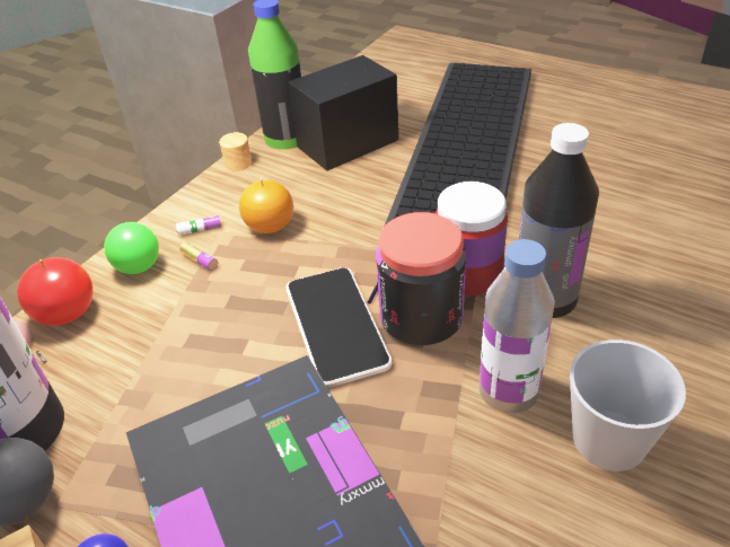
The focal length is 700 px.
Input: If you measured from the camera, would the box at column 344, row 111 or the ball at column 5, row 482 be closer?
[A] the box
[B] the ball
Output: [B] the ball
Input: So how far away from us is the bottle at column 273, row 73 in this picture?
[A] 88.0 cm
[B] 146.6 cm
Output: [A] 88.0 cm
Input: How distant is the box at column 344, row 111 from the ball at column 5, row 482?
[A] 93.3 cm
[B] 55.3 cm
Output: [B] 55.3 cm
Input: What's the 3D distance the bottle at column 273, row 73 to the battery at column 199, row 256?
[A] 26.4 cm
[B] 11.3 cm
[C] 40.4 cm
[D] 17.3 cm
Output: [A] 26.4 cm
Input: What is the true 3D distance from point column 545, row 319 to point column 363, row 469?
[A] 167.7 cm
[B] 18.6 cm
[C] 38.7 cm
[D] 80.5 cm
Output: [B] 18.6 cm
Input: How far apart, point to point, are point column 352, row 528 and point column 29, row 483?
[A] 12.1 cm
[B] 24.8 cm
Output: [B] 24.8 cm
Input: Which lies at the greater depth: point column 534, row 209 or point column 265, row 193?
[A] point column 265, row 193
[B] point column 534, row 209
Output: [A] point column 265, row 193
